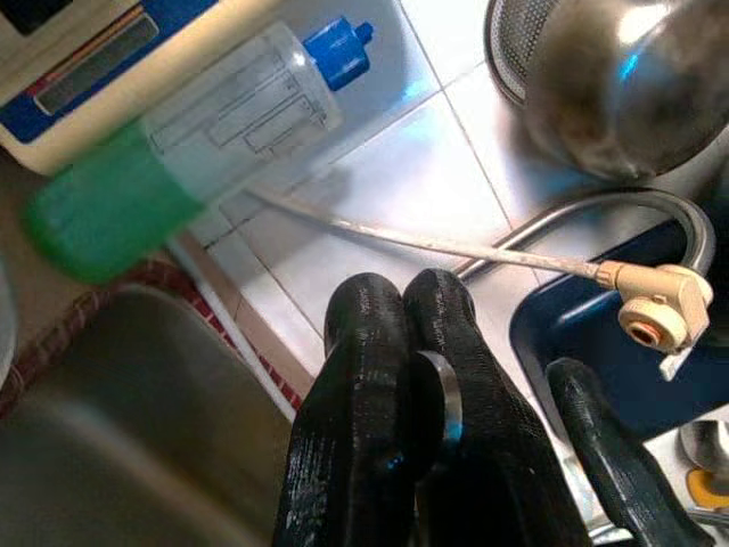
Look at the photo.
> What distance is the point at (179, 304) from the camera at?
350 millimeters.
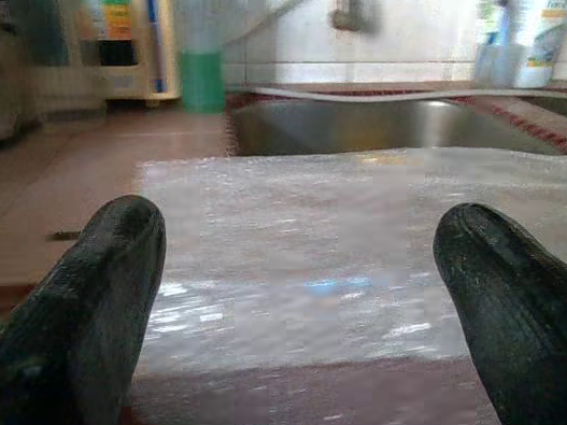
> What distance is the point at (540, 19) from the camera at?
706 millimeters.
